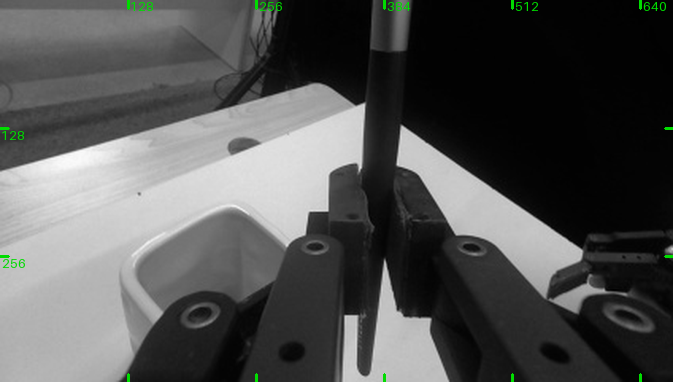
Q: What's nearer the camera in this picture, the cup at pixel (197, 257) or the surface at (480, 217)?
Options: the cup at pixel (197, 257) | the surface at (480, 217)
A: the cup at pixel (197, 257)
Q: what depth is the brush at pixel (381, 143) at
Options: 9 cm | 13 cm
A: 9 cm
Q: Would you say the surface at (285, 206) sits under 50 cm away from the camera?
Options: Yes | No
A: Yes
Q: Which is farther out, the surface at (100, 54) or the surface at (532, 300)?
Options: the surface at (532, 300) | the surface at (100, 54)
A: the surface at (100, 54)
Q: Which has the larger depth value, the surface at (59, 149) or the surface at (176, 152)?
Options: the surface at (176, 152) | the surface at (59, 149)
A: the surface at (59, 149)
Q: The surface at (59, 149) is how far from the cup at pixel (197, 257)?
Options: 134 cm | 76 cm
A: 134 cm
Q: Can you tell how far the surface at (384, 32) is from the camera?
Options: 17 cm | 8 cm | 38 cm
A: 8 cm
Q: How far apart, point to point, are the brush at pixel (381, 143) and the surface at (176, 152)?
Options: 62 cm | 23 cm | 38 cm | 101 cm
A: 38 cm
